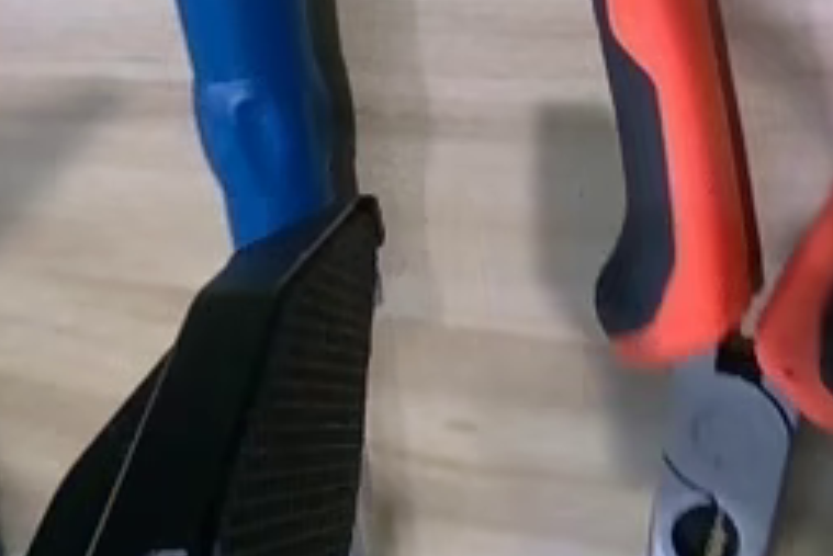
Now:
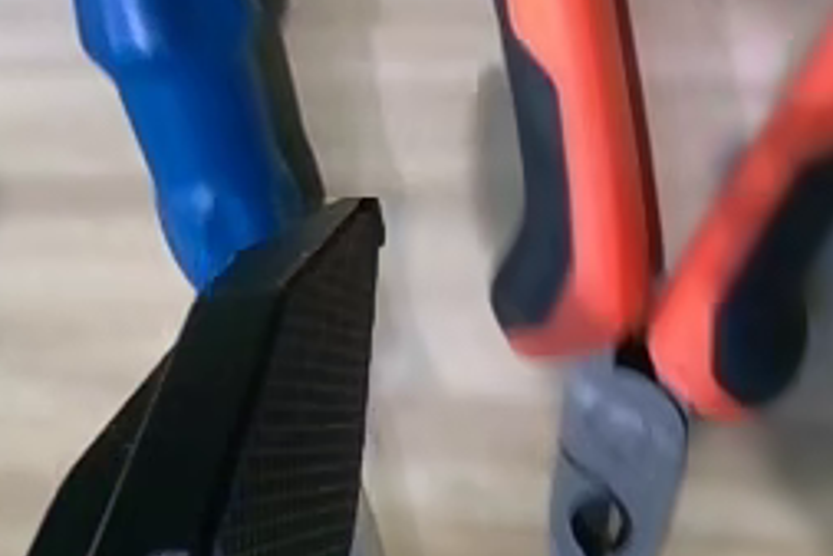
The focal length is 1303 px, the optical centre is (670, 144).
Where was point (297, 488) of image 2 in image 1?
on the gripper
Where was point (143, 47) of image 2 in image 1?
out of view
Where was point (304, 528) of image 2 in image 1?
on the gripper
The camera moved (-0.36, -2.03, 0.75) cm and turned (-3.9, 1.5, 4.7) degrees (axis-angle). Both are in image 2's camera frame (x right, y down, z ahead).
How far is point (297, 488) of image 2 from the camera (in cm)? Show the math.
Same point in image 1: it moves with the camera, so can't triangulate
Estimated depth ≈ 9.7 cm
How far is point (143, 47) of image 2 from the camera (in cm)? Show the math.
Same point in image 1: out of view, so can't triangulate
Estimated depth ≈ 15.4 cm
